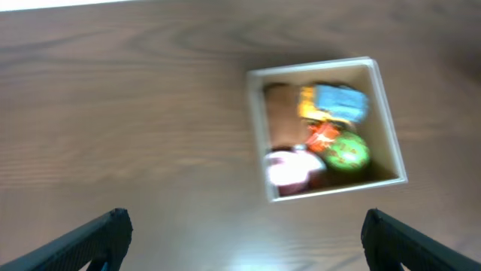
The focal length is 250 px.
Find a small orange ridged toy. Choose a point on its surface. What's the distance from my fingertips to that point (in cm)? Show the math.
Where the fingertips would meet: pixel (239, 222), depth ≈ 9.5 cm
Small orange ridged toy: pixel (325, 131), depth ≈ 39.6 cm
Ahead = object depth - fingertip depth = 39.6 - 9.5 = 30.1 cm
Right of the fingertips ≈ 13.6 cm
Down from the fingertips ≈ -4.1 cm
Total distance = √(ahead² + right² + down²) = √(30.1² + 13.6² + (-4.1)²) = 33.3 cm
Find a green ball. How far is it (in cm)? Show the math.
Location: (346, 156)
Opposite edges: (334, 168), (363, 140)
Span in pixels = √((363 - 334)² + (168 - 140)²) = 40 px
Physical span ≈ 6.4 cm
Distance from the camera = focal length × physical span / span in pixels = 250 × 6.4 / 40 = 40.0 cm
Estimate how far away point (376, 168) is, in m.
0.394
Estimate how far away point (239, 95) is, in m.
0.460
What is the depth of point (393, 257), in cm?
7.3
